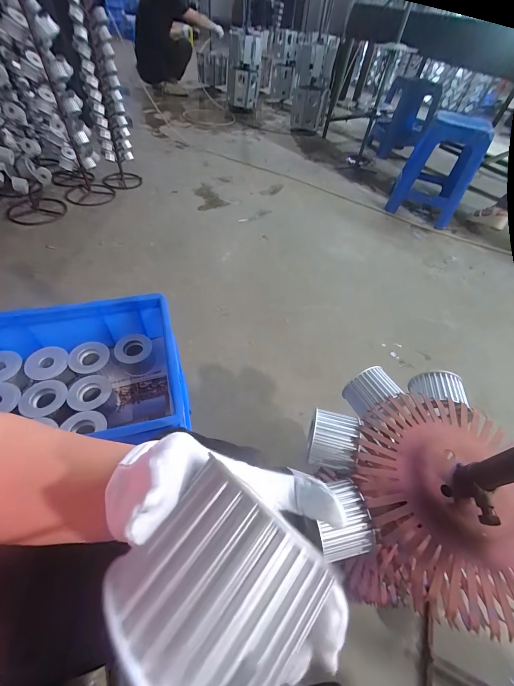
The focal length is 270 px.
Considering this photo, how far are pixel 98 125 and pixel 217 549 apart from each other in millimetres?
1730

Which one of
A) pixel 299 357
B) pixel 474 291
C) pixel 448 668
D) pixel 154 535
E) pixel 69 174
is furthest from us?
pixel 69 174

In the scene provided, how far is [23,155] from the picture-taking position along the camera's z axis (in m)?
1.126

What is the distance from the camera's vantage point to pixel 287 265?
50.25 inches

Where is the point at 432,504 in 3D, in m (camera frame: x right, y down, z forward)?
(0.187, 0.171, 0.292)

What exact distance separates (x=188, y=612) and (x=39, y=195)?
5.608 ft

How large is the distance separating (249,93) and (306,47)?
49.4 cm

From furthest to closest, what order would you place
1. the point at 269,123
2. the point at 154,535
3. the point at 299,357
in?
the point at 269,123, the point at 299,357, the point at 154,535

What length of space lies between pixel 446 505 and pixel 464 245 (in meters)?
1.480

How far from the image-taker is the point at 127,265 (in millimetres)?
1136

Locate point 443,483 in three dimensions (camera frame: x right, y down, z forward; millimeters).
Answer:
(205, 154, 301)

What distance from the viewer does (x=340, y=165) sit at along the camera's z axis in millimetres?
1659

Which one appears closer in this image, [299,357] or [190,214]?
[299,357]

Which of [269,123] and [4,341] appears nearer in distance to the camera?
[4,341]

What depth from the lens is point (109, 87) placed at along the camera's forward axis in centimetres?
114.8

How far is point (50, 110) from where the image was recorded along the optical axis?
1.125 meters

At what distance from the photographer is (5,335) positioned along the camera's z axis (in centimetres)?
53.3

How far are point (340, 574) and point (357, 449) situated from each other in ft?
0.948

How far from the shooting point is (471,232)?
141.9cm

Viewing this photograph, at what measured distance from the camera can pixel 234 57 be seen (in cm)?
199.2

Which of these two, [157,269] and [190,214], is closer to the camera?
[157,269]

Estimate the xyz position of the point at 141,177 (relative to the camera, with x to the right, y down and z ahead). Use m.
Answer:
(-0.630, -0.897, 1.492)

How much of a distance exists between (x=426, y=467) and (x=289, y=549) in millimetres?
291
